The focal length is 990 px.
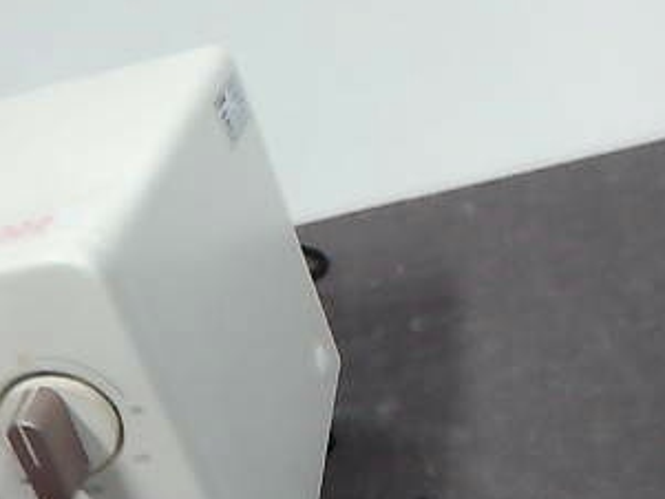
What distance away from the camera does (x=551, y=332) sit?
54.4cm

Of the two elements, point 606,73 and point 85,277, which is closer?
point 85,277

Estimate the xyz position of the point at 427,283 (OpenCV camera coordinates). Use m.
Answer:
(0.061, 0.022, 0.634)

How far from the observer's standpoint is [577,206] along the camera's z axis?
26.40 inches

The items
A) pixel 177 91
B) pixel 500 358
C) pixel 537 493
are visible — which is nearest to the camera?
pixel 177 91

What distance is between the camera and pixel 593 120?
0.73 metres

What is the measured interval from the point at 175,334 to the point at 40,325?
0.143ft

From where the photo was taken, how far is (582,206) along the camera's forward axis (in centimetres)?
66.8

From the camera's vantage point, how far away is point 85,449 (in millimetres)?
297

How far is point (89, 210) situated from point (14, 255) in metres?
0.03

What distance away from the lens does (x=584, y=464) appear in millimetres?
441

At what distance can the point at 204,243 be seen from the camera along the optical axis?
0.35 metres

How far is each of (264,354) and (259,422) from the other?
33mm

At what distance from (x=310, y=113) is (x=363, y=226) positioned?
3.64 inches

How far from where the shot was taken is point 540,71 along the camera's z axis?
71.7 cm

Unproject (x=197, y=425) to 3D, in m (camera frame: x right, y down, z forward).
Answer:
(-0.042, 0.055, 0.311)

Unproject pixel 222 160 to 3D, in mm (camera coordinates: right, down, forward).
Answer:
(-43, -35, 395)

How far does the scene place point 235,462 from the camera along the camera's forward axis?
336 mm

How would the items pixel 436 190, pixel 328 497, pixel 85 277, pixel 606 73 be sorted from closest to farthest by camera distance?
pixel 85 277
pixel 328 497
pixel 606 73
pixel 436 190

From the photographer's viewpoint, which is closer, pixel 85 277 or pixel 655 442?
pixel 85 277

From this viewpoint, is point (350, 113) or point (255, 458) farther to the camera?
point (350, 113)

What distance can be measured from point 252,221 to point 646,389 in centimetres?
21.0

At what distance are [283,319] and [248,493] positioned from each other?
106 mm
